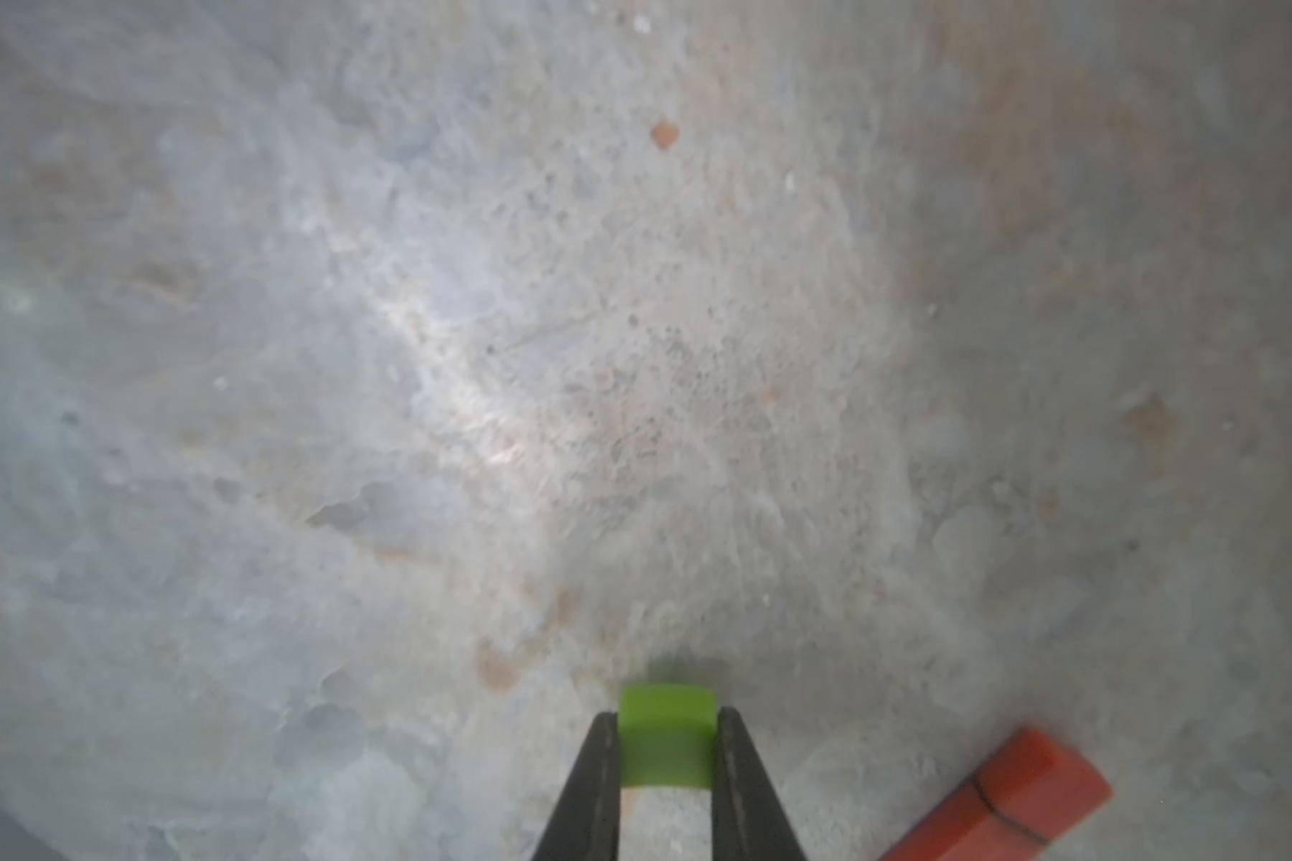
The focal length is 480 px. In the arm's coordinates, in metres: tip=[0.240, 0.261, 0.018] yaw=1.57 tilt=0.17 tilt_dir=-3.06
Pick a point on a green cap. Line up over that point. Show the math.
Green cap: at (667, 744)
Going straight down, the gripper lands at: (666, 732)
Error right in the image ≈ 0.000 m
Error up in the image ≈ 0.005 m, after correcting for the viewing angle (in raw pixels, the point is below the landing spot)
Image right, in the arm's axes = (cos(yaw), sin(yaw)) = (cos(1.57), sin(1.57)) = (0.001, 1.000)
Image up, in the arm's axes = (-sin(yaw), cos(yaw)) = (-1.000, 0.001)
Move = error right * image right + error up * image up = 0.000 * (0.001, 1.000) + 0.005 * (-1.000, 0.001) = (-0.005, 0.000) m
New position = tip + move = (0.240, 0.261) + (-0.005, 0.000) = (0.235, 0.261) m
Distance to move = sqrt((-0.005)^2 + 0.000^2) = 0.005 m
Already lined up (within 0.02 m)? 0.005 < 0.02, so yes
